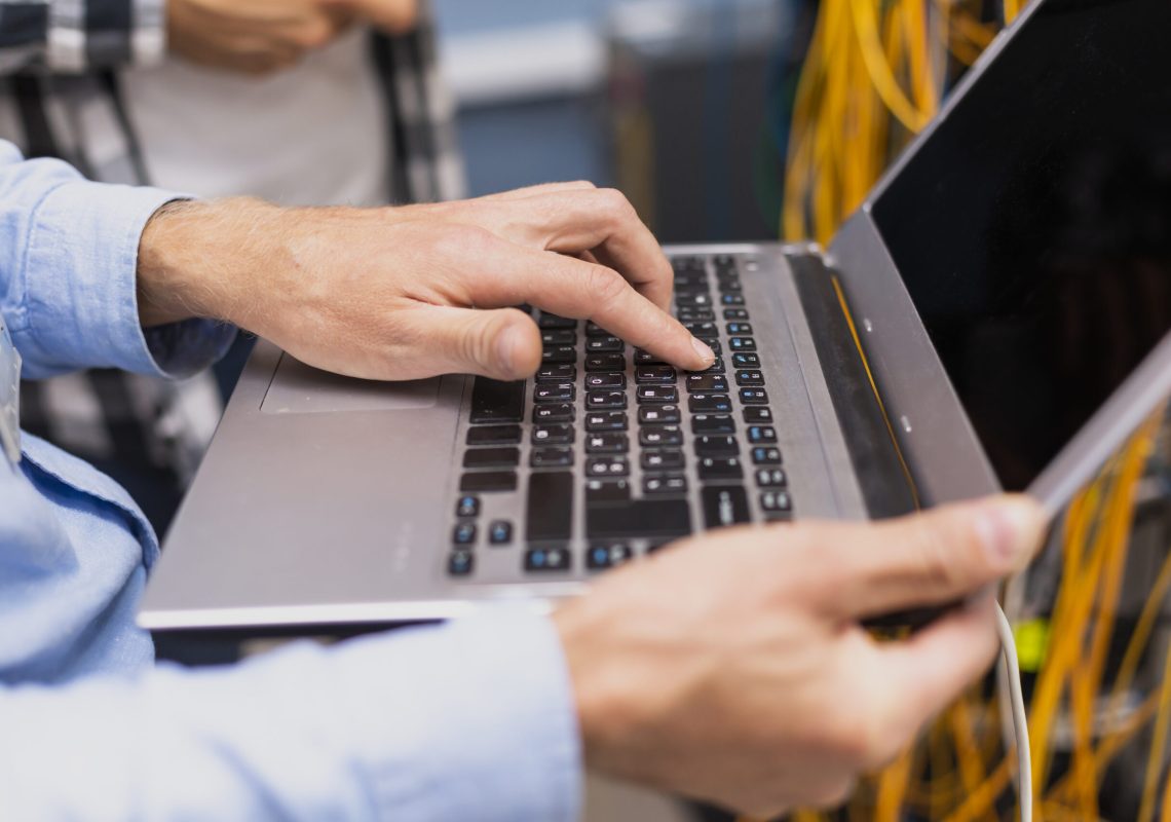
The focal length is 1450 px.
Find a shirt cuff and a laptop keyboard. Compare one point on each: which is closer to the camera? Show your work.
Shirt cuff: pixel (105, 286), depth ≈ 58.5 cm
Laptop keyboard: pixel (621, 442), depth ≈ 52.9 cm
Depths: 52.9 < 58.5
Closer: laptop keyboard
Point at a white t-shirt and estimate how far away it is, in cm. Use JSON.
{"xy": [266, 128], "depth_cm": 85.7}
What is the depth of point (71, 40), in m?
0.743
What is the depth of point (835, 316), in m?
0.601
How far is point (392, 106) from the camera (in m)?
0.946
